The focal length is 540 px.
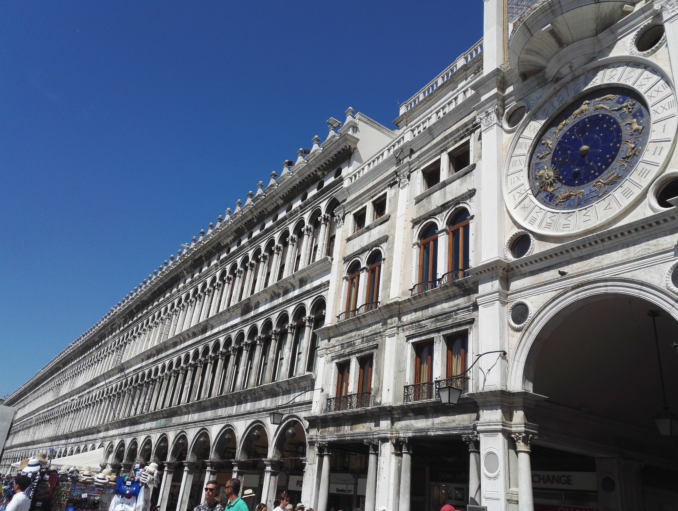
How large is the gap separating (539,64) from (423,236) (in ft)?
19.8

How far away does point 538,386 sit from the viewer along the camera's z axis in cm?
1307

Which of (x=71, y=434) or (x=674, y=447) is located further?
(x=71, y=434)

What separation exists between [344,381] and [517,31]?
38.8ft

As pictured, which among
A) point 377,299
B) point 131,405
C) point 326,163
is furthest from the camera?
point 131,405

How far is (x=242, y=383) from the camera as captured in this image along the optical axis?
25312mm

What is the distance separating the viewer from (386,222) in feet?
63.0

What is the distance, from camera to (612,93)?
509 inches

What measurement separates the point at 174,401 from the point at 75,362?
41673 millimetres

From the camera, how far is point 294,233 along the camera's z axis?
26688 mm

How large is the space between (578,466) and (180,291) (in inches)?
1160

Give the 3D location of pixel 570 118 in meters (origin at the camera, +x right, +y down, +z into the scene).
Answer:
(5.87, -3.49, 13.70)

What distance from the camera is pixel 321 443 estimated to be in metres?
17.4

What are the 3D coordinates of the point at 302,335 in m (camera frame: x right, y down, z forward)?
(-1.53, 3.40, 22.88)

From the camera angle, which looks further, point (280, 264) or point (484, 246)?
point (280, 264)

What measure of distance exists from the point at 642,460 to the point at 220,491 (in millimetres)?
18772

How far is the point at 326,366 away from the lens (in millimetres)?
18953

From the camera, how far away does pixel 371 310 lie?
17.6 metres

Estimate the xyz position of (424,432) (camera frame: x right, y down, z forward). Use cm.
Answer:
(219, 455, 1392)

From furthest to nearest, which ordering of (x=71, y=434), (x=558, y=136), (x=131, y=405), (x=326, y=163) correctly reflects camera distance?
1. (x=71, y=434)
2. (x=131, y=405)
3. (x=326, y=163)
4. (x=558, y=136)

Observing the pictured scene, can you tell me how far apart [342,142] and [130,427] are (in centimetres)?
2471

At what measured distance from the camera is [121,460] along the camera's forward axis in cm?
3581

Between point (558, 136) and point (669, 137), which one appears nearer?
point (669, 137)
